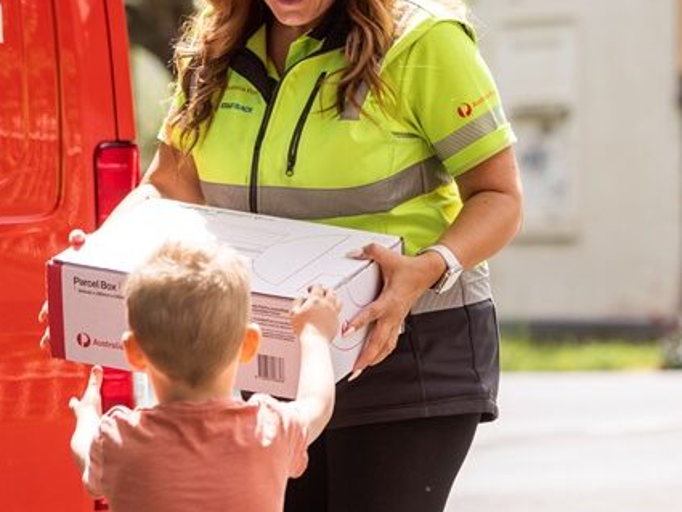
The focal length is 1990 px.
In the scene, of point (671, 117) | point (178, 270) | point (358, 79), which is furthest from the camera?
point (671, 117)

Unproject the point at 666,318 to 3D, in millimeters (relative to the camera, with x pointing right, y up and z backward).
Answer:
(3801, -731, -23352)

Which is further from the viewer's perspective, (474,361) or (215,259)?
(474,361)

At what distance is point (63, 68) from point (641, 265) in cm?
2040

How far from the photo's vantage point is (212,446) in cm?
290

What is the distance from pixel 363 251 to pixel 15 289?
82 centimetres

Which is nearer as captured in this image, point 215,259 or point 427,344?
point 215,259

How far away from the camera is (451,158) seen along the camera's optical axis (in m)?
3.40

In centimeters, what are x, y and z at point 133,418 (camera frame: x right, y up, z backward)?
(-30, -24, -292)

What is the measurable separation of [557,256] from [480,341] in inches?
826

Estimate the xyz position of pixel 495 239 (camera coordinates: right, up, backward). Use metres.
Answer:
(0.26, 0.03, -3.37)

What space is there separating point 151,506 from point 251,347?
28 cm

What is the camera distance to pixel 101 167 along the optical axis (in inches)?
153

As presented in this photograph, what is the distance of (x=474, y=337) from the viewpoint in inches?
139

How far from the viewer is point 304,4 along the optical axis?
3.42 m

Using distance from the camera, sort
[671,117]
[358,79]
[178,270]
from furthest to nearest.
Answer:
1. [671,117]
2. [358,79]
3. [178,270]

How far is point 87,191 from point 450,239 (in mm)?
860

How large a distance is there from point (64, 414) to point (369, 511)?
662 mm

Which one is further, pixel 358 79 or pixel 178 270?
pixel 358 79

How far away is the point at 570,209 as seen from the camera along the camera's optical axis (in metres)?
24.3

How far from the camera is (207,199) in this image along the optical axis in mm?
3584

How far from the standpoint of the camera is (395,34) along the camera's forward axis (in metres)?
3.41

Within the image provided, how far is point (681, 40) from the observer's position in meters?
23.5
